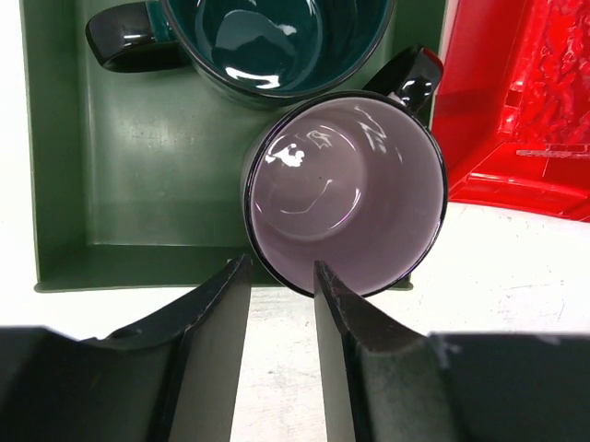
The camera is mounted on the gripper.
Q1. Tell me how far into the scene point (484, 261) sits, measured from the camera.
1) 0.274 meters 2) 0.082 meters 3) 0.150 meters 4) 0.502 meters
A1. 1

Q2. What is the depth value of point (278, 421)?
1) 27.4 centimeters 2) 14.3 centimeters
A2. 1

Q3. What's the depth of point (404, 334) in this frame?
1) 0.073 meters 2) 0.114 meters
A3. 1

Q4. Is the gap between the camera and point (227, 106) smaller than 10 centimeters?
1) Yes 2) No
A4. 2

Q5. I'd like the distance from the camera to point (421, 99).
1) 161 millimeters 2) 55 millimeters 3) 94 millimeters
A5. 1

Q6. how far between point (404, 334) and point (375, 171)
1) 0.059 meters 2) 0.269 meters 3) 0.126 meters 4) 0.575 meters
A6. 3

